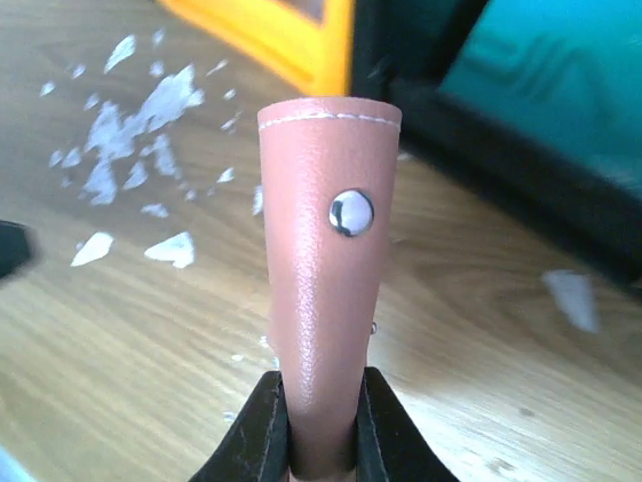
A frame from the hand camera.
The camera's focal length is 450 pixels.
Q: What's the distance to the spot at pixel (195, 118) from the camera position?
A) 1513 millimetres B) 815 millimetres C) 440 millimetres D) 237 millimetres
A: D
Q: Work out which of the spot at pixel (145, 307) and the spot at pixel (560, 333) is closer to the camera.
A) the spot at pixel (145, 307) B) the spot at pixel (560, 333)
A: B
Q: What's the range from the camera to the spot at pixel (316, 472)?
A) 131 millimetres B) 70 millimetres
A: B
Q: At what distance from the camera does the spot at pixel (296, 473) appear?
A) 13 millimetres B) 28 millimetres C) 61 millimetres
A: C
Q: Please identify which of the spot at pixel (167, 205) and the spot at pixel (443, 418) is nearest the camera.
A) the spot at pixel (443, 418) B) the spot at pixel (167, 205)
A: A
